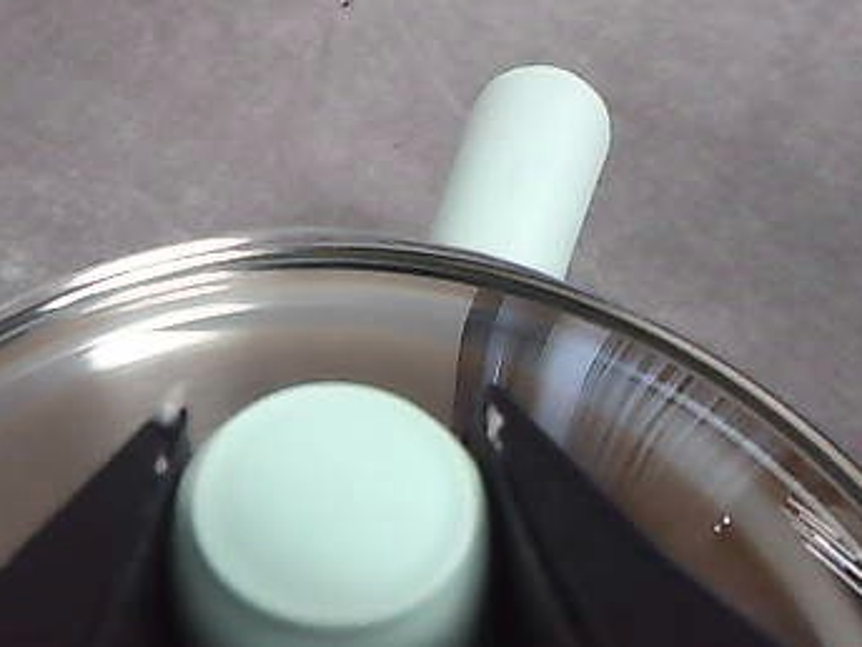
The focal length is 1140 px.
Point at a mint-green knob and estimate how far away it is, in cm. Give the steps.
Location: (332, 505)
Edge pixels: (174, 552), (484, 552)
Size in the image = 484 - 174 = 310 px
Physical size ≈ 2.4 cm
Depth = focal length × physical size / size in the image = 1140 × 2.4 / 310 = 8.8 cm
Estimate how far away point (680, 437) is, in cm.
14.2
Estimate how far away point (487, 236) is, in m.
0.220
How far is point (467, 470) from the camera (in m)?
0.094
